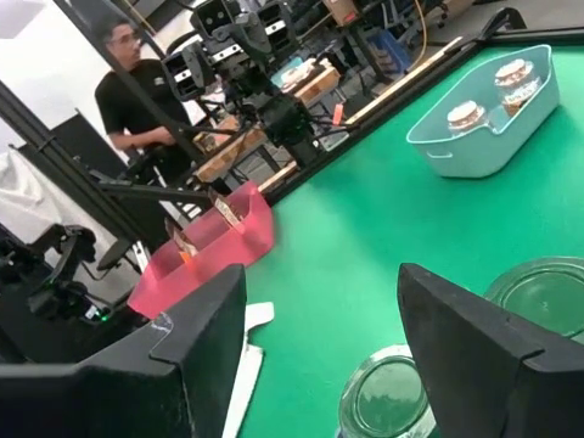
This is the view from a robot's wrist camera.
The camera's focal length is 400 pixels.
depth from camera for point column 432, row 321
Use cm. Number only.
8.7

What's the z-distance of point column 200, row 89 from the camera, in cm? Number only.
54.4

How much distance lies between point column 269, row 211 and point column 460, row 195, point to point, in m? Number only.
0.390

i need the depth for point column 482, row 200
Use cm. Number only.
37.6

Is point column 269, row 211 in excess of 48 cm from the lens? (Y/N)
Y

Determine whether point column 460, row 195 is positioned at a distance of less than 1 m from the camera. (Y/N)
Y

